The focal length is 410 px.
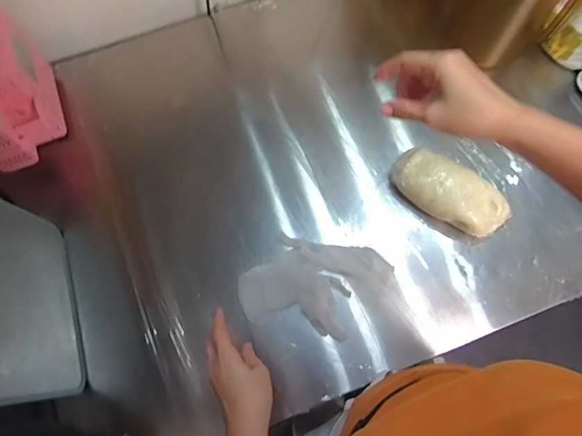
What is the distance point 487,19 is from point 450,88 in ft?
2.303

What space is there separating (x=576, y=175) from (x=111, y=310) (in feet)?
2.697

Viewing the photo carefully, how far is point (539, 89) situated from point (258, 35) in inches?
25.18

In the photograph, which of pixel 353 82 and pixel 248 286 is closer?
pixel 248 286

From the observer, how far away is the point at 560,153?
1.189ft

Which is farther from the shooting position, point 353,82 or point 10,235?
point 353,82

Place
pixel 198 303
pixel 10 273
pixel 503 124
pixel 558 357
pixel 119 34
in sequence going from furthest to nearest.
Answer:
pixel 558 357 → pixel 119 34 → pixel 198 303 → pixel 10 273 → pixel 503 124

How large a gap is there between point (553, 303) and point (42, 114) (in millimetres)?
928

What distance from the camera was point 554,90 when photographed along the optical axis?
858mm

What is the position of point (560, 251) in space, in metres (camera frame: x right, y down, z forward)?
(0.481, 0.060, 0.737)

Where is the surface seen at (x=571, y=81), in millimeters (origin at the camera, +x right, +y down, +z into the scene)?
(565, -274, 832)

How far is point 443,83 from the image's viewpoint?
37.8cm

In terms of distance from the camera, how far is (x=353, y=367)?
0.653m

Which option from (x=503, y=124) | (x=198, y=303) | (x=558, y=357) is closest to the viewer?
(x=503, y=124)

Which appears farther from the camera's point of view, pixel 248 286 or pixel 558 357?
pixel 558 357

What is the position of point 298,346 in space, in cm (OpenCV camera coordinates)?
(1.3, 20.8, 66.9)

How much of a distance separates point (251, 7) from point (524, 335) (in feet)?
4.239

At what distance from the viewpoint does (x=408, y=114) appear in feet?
1.331

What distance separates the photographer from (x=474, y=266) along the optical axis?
28.06 inches

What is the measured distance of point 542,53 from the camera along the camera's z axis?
859mm

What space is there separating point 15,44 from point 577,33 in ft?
3.326

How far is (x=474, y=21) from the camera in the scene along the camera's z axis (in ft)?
3.096

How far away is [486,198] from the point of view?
27.41 inches
